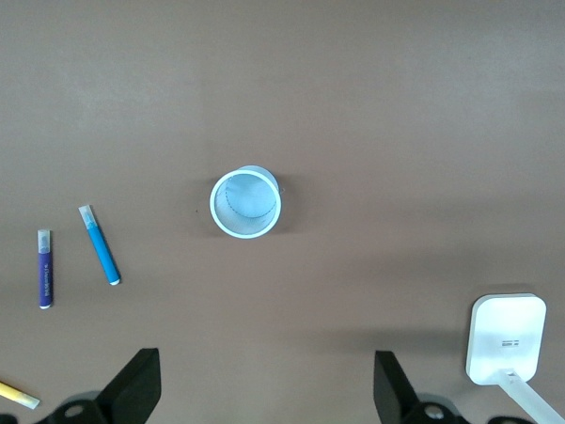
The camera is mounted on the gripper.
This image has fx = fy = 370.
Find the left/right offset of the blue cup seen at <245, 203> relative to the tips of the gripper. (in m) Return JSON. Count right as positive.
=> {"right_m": -0.061}
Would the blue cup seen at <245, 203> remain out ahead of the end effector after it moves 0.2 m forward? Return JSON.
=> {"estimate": true}
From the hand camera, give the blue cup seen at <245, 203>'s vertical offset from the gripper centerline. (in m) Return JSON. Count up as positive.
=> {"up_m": 0.050}
